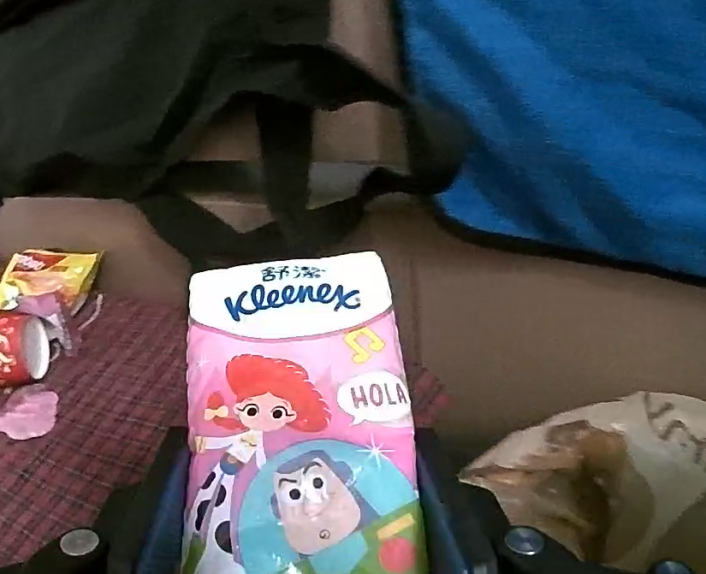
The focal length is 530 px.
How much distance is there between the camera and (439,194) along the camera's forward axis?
250 mm

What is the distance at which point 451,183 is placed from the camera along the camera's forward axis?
22.5 cm

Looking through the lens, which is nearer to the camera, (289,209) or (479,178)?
(479,178)

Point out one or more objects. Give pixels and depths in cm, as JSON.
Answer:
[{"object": "blue towel", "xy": [689, 102], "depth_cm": 17.8}, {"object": "black bag", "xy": [150, 102], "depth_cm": 28.6}]

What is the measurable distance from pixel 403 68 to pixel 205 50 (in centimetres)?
11.1

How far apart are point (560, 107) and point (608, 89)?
0.91 inches

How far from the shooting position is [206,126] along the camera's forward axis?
0.961 ft

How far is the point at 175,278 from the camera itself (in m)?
0.392

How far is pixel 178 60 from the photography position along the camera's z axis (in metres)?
0.266

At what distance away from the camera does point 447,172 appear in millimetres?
215

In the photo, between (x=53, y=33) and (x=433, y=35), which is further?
(x=53, y=33)

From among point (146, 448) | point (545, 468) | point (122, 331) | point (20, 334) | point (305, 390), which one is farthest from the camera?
point (122, 331)

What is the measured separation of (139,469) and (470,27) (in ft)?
0.923

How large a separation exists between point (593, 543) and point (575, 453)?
0.062 m

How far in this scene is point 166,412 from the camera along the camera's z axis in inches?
12.10

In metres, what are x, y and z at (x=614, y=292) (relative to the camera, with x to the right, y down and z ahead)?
(0.135, 0.002, 0.249)

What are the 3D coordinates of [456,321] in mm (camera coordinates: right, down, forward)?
(60, 20, 302)

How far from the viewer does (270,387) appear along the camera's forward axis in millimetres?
110
